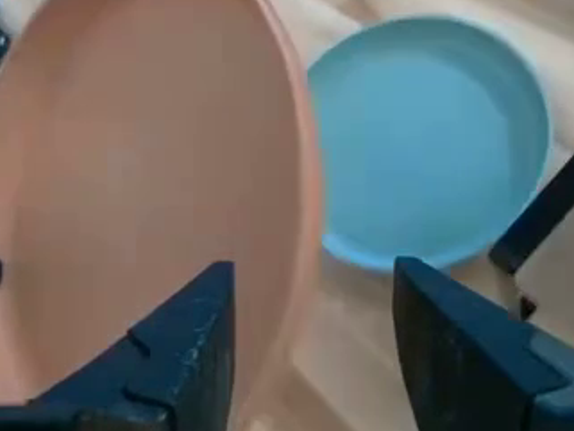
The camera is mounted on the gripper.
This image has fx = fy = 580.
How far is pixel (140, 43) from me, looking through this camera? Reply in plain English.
Looking through the camera, pixel (140, 43) is about 0.223 m away.
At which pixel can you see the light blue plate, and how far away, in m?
(430, 131), 0.410 m
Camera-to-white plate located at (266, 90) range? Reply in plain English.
I can't tell, because I don't see any white plate.
